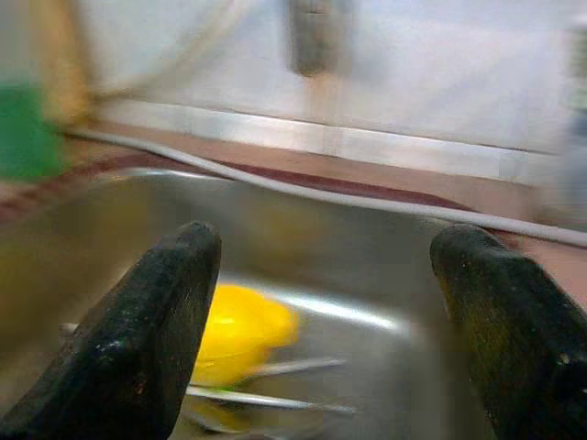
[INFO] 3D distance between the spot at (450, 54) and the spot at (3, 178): 43.6 cm.
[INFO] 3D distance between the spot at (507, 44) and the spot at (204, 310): 38.9 cm.
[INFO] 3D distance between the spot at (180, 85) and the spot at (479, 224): 36.3 cm.
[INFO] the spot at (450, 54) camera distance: 36.3 cm.
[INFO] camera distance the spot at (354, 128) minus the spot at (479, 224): 9.9 cm.
